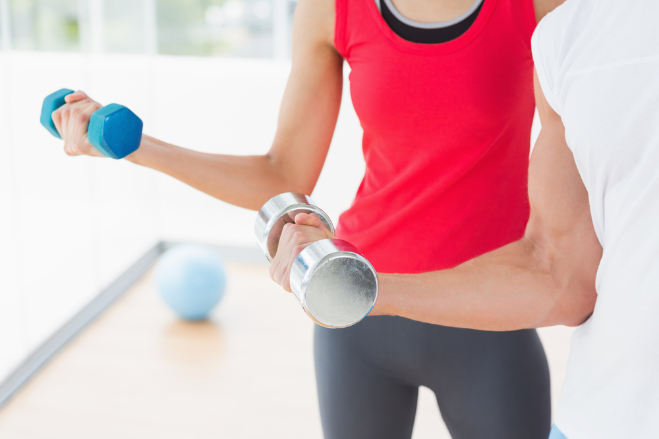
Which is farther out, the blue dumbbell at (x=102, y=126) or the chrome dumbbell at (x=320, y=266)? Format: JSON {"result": "blue dumbbell"}
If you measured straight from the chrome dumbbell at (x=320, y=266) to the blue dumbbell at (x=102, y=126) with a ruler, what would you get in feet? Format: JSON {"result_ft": 1.6}
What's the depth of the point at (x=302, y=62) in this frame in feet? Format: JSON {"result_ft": 5.1}
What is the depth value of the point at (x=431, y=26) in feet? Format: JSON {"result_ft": 4.6}
